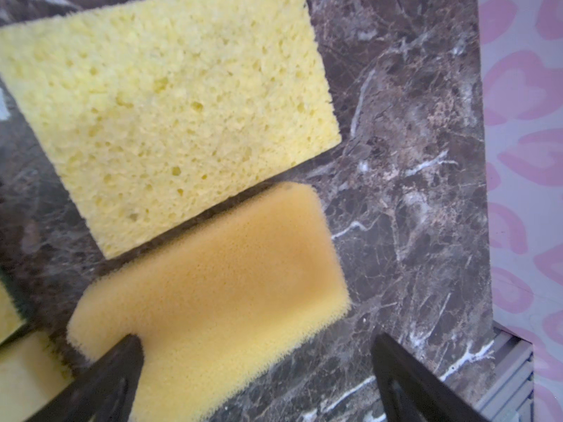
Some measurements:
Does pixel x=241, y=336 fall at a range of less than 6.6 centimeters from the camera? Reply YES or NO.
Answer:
NO.
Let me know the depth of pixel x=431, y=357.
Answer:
0.229 meters.
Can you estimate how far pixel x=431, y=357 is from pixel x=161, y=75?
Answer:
0.287 meters.
